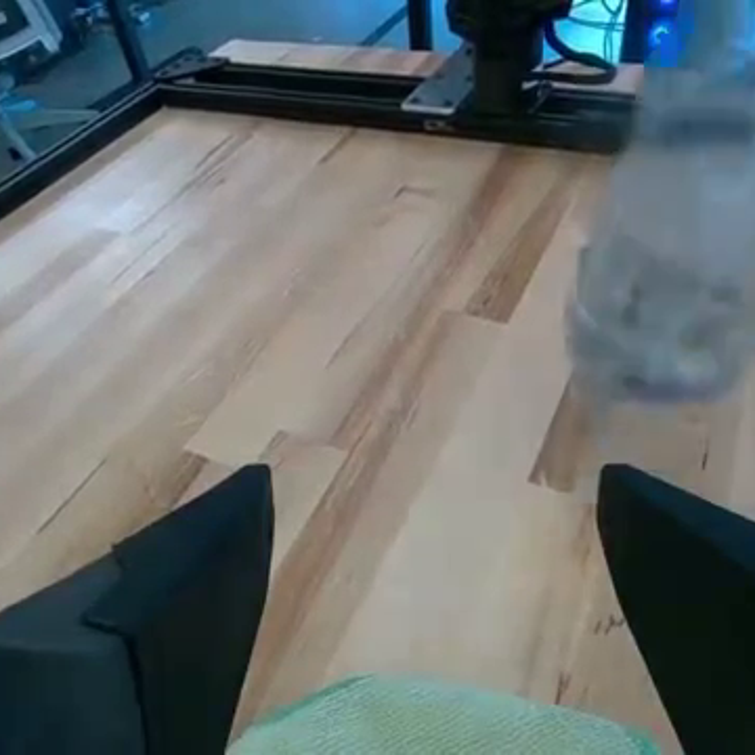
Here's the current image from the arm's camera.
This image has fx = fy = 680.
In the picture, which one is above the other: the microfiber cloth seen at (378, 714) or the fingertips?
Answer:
The fingertips
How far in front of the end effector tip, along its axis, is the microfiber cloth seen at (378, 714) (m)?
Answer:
0.098 m
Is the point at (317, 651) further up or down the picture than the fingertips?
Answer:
Down
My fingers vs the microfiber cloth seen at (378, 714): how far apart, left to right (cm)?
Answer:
Left by 1.1 cm
